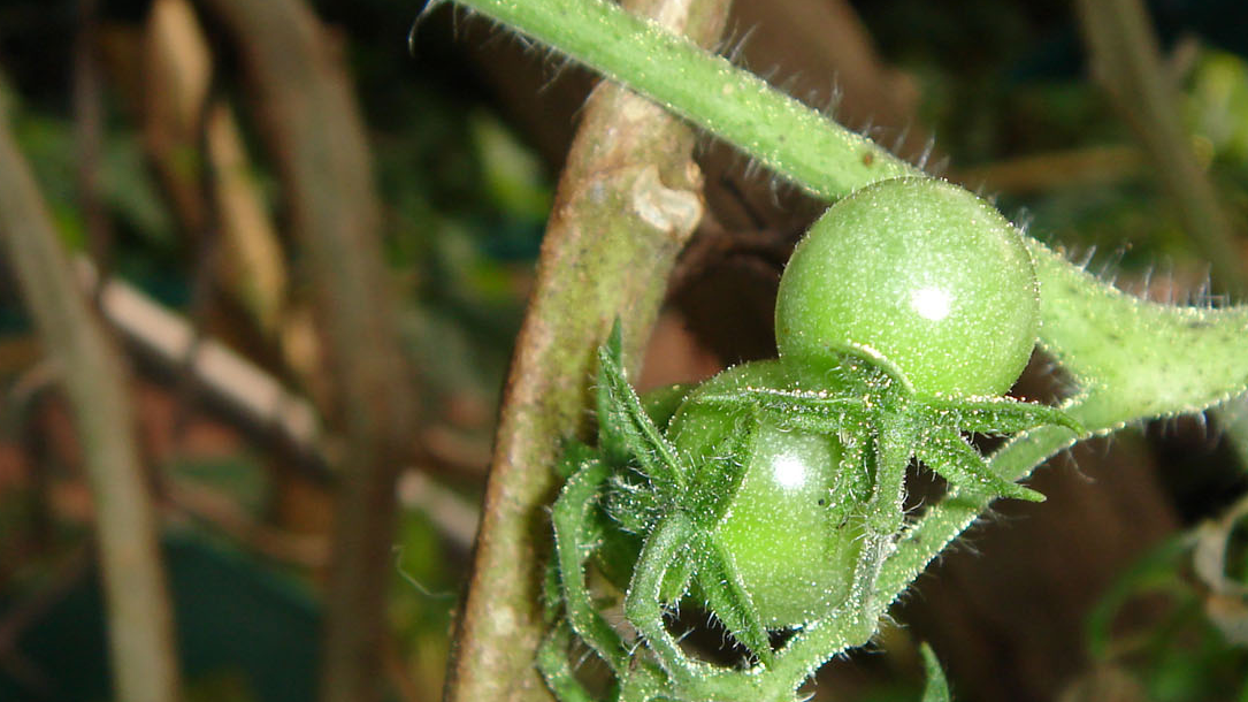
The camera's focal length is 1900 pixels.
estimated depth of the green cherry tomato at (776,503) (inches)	5
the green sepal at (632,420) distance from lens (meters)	0.13
